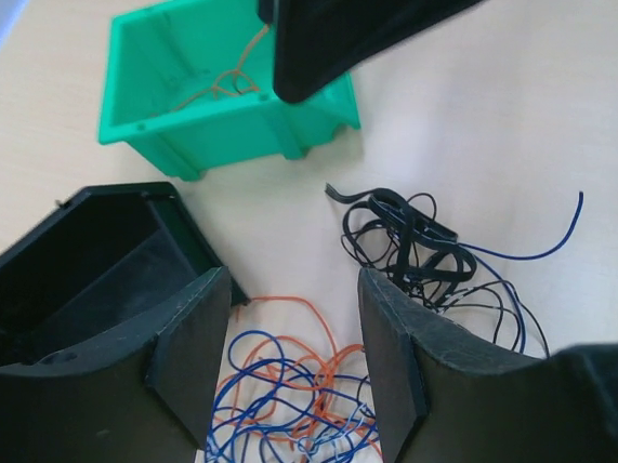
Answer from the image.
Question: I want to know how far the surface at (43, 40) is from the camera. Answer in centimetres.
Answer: The surface at (43, 40) is at a depth of 47.2 cm.

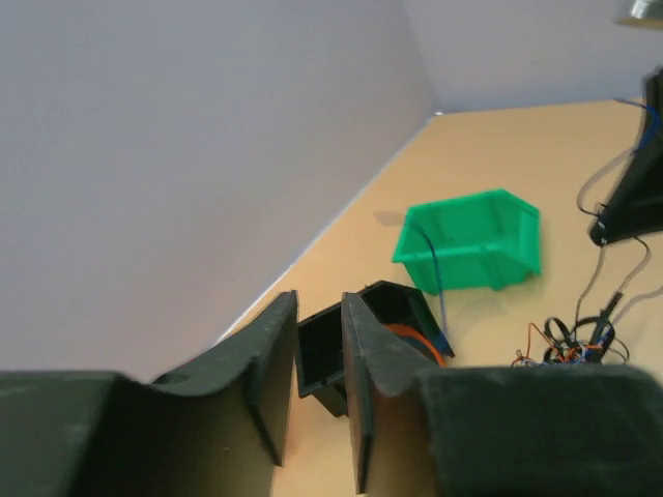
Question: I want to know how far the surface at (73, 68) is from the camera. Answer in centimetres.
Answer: The surface at (73, 68) is at a depth of 53.7 cm.

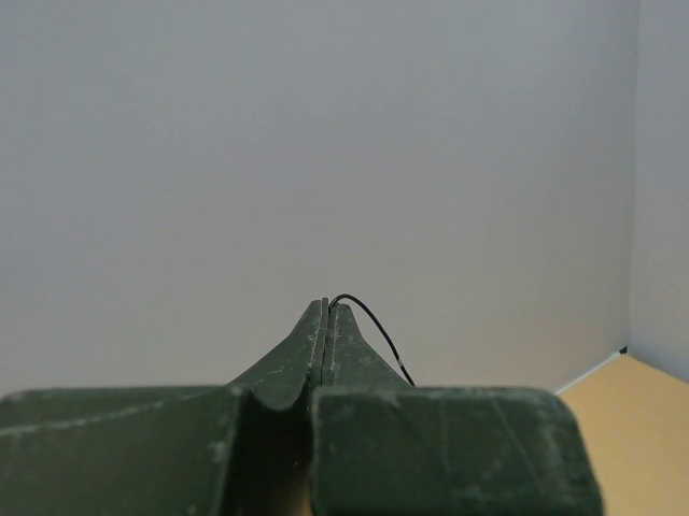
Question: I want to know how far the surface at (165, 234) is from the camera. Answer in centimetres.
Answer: The surface at (165, 234) is at a depth of 44.0 cm.

